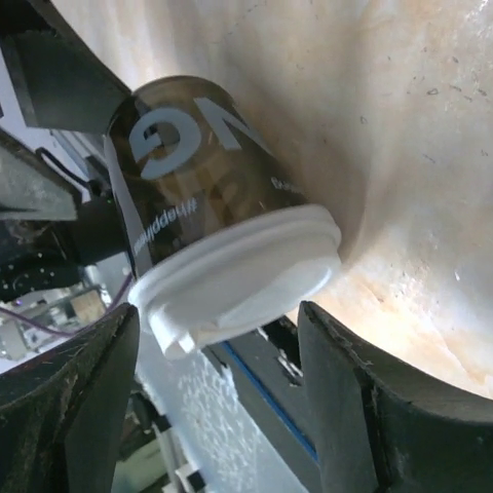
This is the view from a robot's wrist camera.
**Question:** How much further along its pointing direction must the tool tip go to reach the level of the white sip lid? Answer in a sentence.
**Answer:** The approach-axis offset between the TCP and the white sip lid is 0.5 cm.

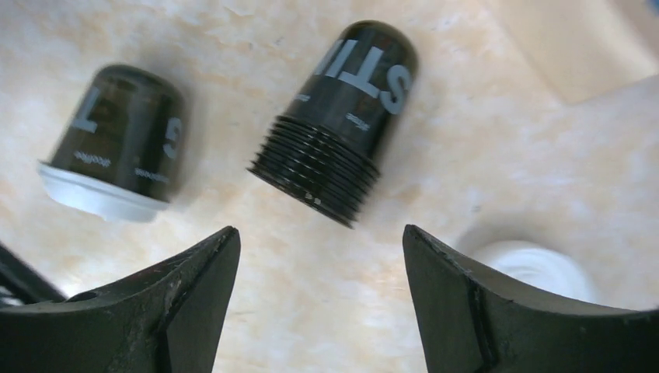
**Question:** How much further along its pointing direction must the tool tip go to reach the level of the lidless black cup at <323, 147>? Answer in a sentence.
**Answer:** The approach-axis offset between the TCP and the lidless black cup at <323, 147> is 7.5 cm.

